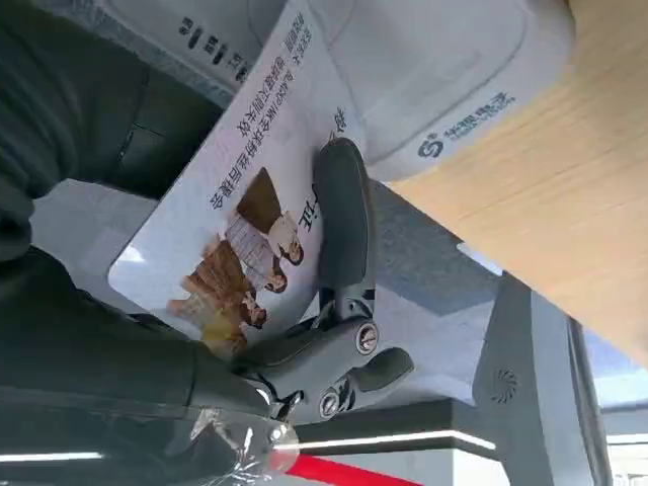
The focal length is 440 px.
Q1. How far into the scene is the spot at pixel (338, 65), counting from the camera (centimeters)? Leave out the unit.
A1. 12.6

Q2. How far into the scene is the spot at pixel (346, 63), counting from the camera (centimeters)? Leave out the unit.
A2. 12.6

Q3. How far into the scene is the spot at pixel (469, 132), counting from the camera (centimeters)? Leave out the unit.
A3. 14.5

Q4. How far into the scene is the spot at pixel (356, 48), counting from the camera (centimeters)? Leave out the unit.
A4. 12.1

Q5. How far into the scene is the spot at pixel (481, 33), counting from the camera (centimeters)? Leave out the unit.
A5. 11.3

Q6. What's the length of the vector from the spot at pixel (346, 63) to the spot at pixel (356, 48) (centimeters)? Leave out the unit.
A6. 0.6

Q7. For the log: distance between the spot at pixel (338, 65) and the spot at pixel (481, 33) (centimeters)? Leave out the unit.
A7. 3.9

